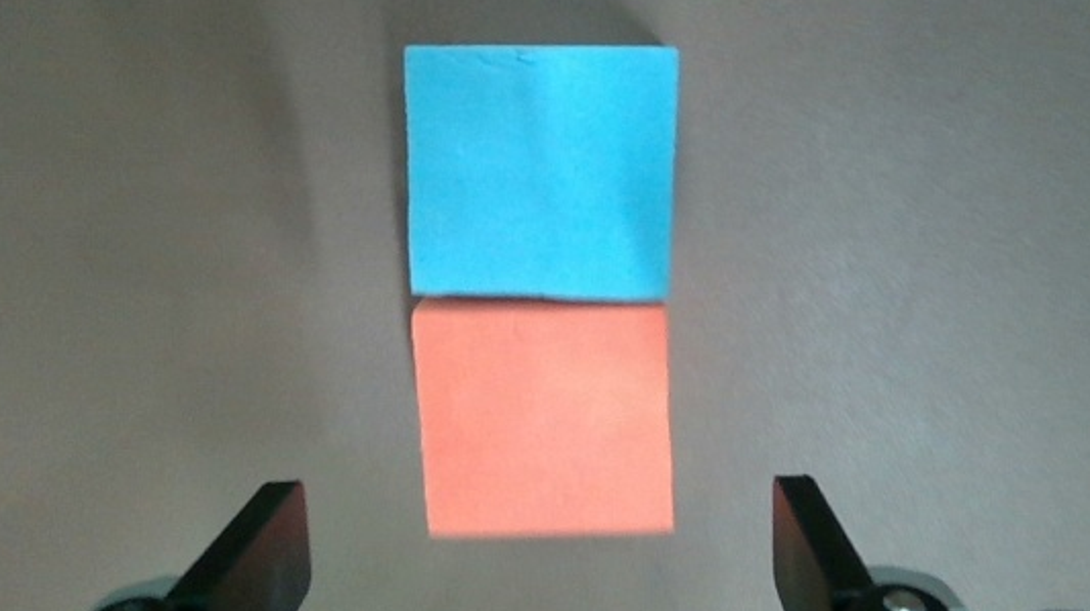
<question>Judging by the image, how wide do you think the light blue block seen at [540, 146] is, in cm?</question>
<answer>My estimate is 6.0 centimetres.</answer>
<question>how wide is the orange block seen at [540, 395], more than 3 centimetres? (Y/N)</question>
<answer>Y</answer>
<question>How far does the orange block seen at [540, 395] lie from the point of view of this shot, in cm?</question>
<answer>It's roughly 19.5 centimetres from the lens.</answer>
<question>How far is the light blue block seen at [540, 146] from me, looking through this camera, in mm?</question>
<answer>Estimated at 180 millimetres.</answer>
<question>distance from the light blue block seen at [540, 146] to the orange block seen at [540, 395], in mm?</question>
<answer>Best guess: 62 millimetres.</answer>
